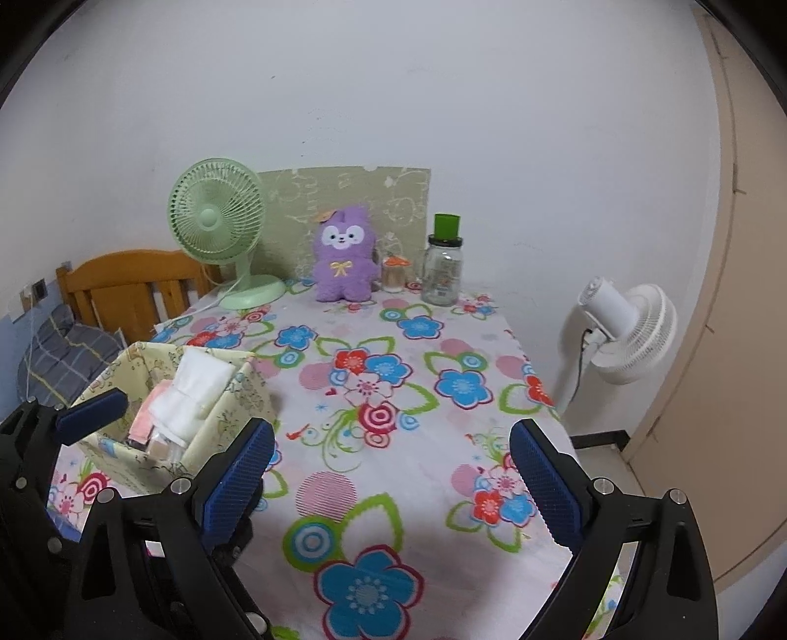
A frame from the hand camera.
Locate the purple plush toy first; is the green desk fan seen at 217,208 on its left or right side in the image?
Left.
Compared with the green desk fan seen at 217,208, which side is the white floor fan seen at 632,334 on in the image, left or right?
Right.
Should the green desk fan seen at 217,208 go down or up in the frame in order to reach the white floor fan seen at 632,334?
Down.
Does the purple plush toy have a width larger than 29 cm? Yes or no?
No.
